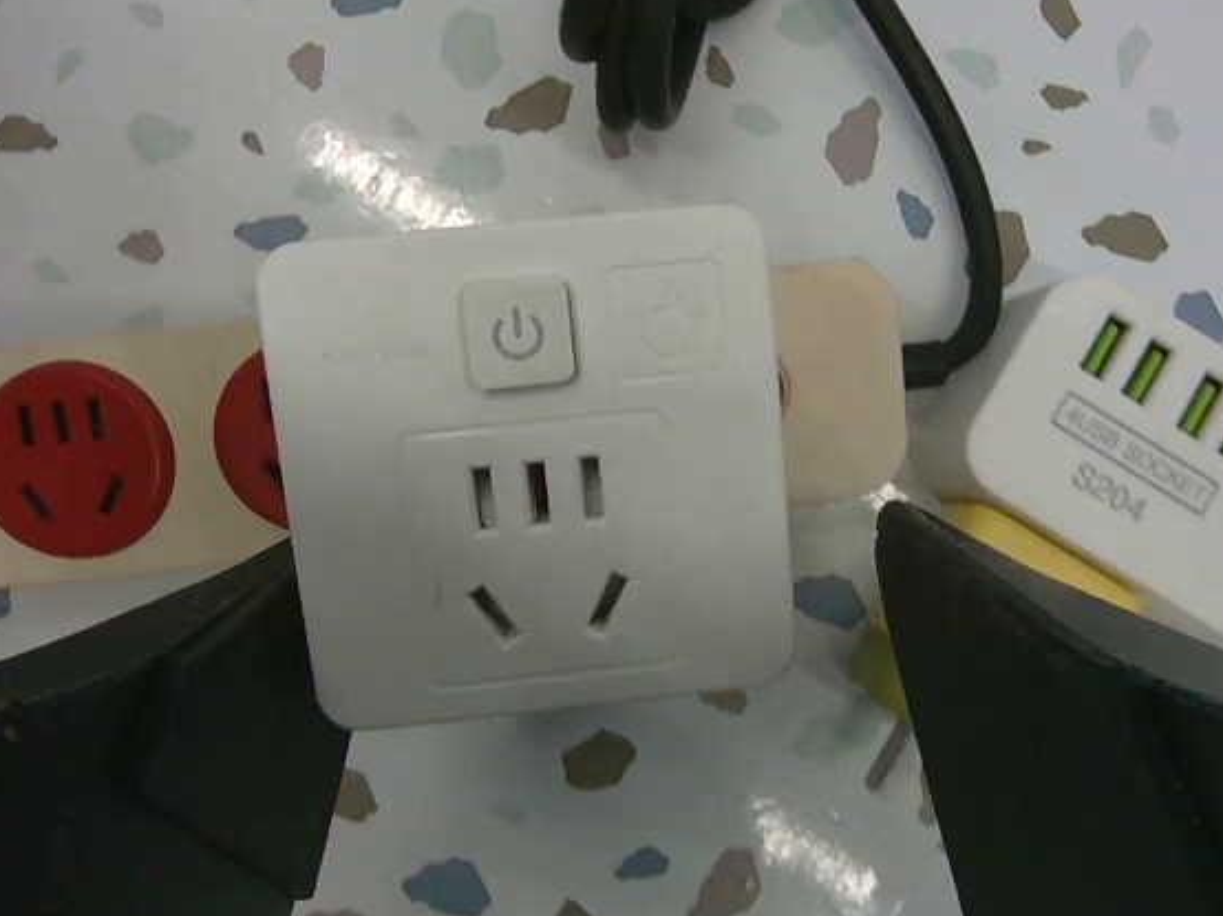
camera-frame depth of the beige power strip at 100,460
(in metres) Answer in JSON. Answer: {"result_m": 0.160}
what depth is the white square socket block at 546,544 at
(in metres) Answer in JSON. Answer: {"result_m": 0.102}
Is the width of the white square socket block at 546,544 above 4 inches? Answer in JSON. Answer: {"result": false}
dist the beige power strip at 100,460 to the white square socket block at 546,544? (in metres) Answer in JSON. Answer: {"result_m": 0.107}
